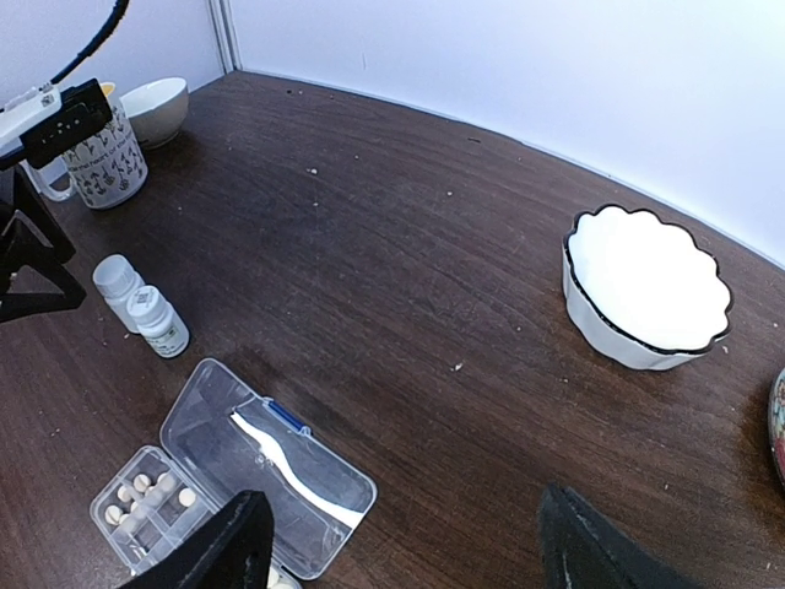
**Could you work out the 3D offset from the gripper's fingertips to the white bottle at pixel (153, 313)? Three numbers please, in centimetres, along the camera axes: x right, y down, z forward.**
-15.8, -4.0, 14.3

